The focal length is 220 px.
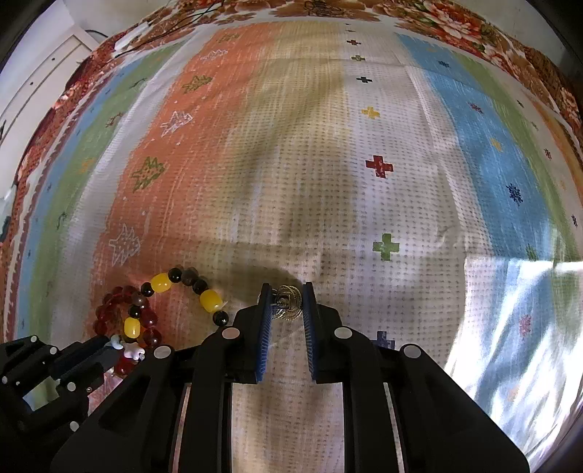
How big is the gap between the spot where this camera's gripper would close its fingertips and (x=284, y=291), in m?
0.012

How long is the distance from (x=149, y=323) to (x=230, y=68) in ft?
0.905

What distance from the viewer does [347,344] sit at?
0.237ft

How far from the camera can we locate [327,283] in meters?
0.121

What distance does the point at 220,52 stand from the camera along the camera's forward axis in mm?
225

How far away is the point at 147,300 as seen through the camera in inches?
5.02

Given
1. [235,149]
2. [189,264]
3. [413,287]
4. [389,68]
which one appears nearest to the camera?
[413,287]

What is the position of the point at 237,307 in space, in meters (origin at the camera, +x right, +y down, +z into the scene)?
(-0.031, 0.040, 0.122)

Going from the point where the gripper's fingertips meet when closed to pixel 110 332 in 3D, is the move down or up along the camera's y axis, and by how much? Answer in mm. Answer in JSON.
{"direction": "down", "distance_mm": 38}

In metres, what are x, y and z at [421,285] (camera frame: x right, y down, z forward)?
(0.076, 0.027, 0.113)

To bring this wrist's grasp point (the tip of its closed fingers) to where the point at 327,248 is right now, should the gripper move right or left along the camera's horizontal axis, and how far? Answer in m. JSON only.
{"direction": "right", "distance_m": 0.020}

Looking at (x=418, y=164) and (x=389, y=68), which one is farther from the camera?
(x=389, y=68)

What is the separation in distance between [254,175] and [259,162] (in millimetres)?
11

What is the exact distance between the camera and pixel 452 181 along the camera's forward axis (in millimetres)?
131

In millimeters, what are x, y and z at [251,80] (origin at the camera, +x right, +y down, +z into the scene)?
(-41, -167, 191)

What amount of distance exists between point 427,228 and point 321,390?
116 mm

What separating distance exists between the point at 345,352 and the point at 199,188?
140 millimetres

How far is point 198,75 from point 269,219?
234 mm

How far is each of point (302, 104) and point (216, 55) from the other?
0.628ft

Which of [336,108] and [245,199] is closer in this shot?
[245,199]

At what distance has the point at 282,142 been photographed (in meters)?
0.155

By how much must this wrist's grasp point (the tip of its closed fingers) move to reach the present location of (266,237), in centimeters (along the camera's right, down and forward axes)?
(-1.5, -3.7, 0.4)

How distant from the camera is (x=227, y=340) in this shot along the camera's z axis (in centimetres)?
7.3

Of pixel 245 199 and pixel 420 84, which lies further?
pixel 420 84

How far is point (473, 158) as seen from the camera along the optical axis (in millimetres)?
136

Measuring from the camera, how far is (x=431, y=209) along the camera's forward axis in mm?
126

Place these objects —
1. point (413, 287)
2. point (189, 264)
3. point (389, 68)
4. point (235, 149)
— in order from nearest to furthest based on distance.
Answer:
point (413, 287), point (189, 264), point (235, 149), point (389, 68)
